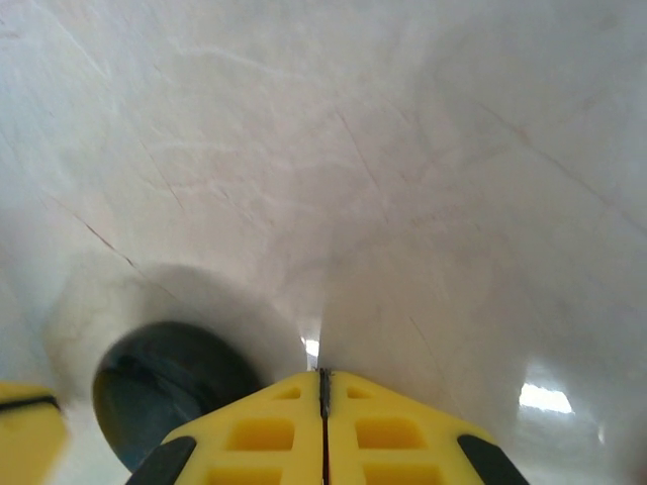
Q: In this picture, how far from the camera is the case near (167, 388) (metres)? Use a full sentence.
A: Measured from the camera, the case near (167, 388) is 0.093 metres away.
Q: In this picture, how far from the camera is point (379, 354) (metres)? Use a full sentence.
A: Measured from the camera, point (379, 354) is 0.085 metres away.
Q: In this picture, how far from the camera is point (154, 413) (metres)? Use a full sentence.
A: Measured from the camera, point (154, 413) is 0.096 metres away.
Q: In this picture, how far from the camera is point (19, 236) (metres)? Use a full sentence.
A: Measured from the camera, point (19, 236) is 0.123 metres away.
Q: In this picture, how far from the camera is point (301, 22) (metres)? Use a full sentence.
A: Measured from the camera, point (301, 22) is 0.067 metres away.
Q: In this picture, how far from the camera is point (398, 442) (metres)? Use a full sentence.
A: Measured from the camera, point (398, 442) is 0.070 metres away.
